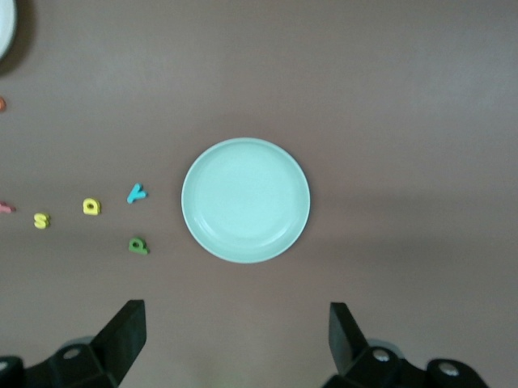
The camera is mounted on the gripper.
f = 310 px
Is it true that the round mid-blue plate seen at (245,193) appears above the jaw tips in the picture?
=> yes
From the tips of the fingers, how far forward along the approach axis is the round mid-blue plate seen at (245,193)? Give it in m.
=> 0.342 m
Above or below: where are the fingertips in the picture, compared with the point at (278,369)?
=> above
